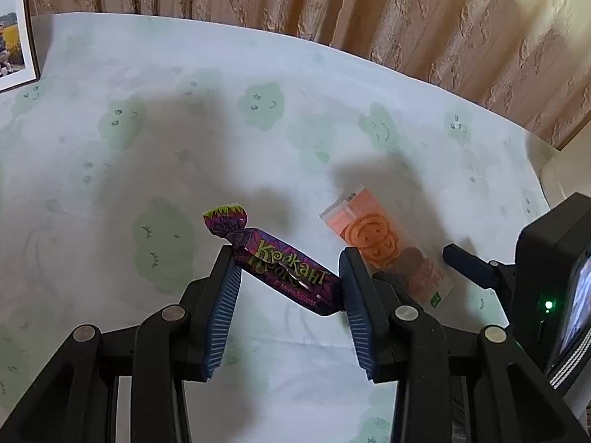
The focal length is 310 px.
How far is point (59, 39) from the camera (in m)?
0.29
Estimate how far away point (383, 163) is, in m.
0.28
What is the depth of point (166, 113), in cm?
26.3
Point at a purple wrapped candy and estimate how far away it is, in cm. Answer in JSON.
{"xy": [287, 269], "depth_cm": 10.8}
